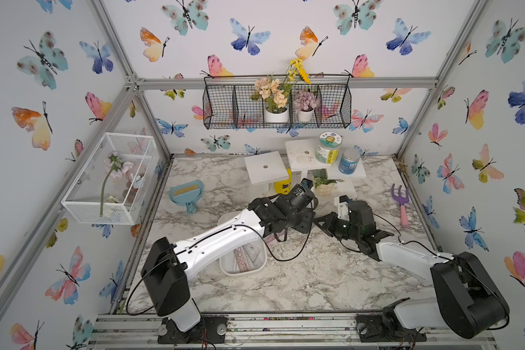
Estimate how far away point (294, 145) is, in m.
0.955
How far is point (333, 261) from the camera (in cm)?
89.8
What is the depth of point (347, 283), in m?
0.850
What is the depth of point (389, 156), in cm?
124.2
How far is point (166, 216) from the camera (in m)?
1.016
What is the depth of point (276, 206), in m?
0.598
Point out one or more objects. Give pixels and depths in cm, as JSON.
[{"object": "pink straight ruler", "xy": [241, 256], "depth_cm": 90.4}, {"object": "aluminium base rail", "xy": [286, 329], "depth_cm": 76.3}, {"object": "teal dustpan brush", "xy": [186, 194], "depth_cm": 106.4}, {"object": "blue lid jar", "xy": [347, 164], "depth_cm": 90.4}, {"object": "green lid jar", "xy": [327, 150], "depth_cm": 84.1}]
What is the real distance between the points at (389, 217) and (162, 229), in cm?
93.4
